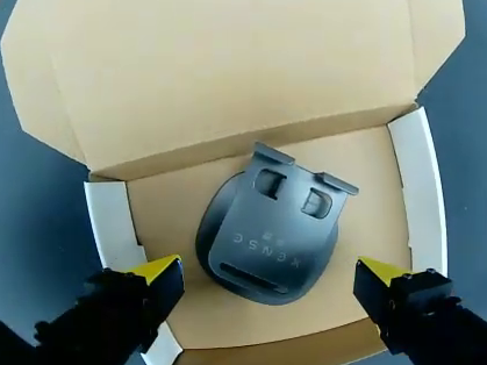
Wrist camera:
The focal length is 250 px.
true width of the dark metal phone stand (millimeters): 80
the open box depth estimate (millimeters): 128
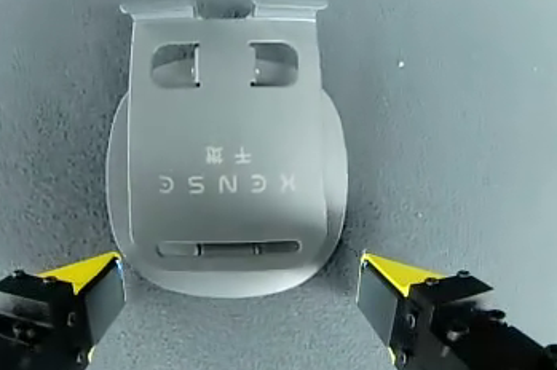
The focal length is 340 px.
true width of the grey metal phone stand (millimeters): 83
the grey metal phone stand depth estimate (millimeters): 96
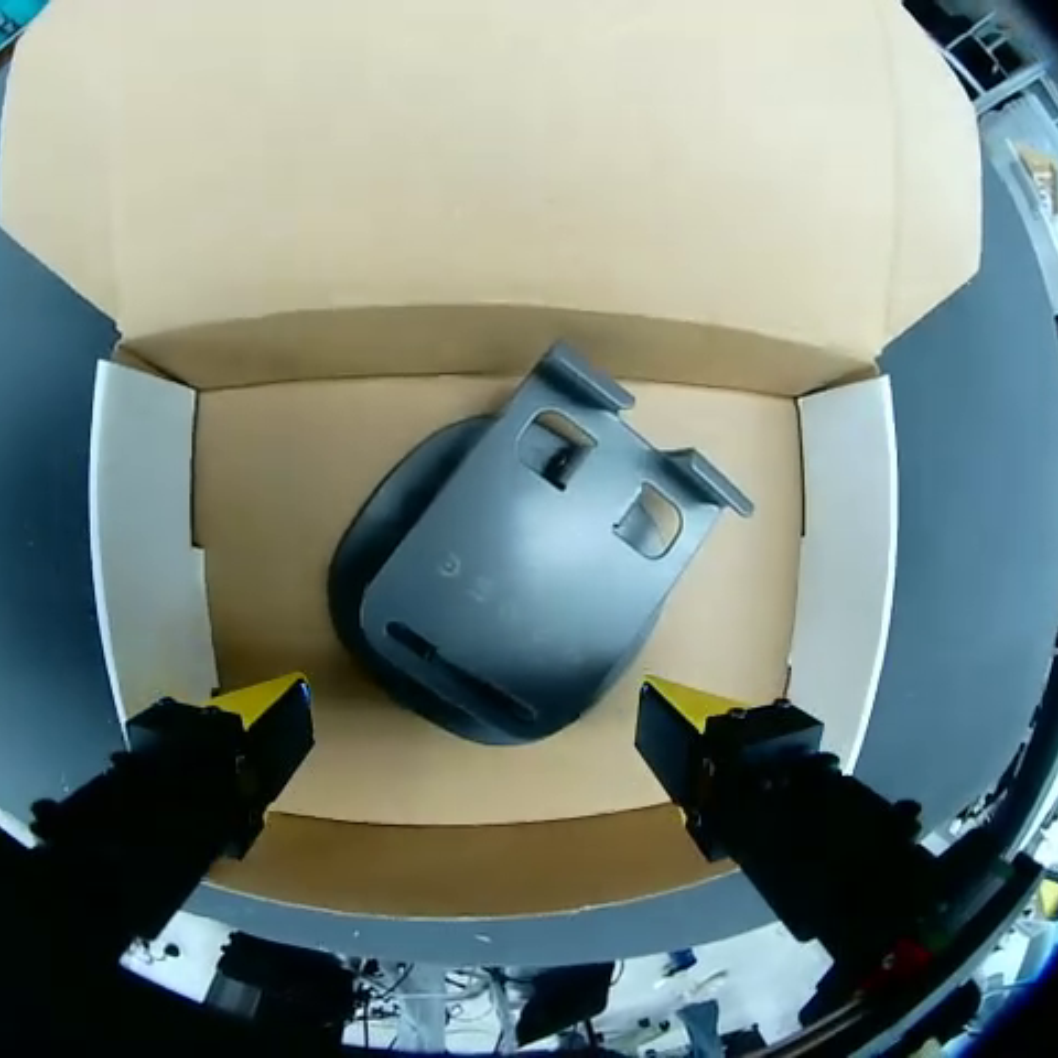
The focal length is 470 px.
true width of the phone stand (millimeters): 71
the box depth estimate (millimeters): 99
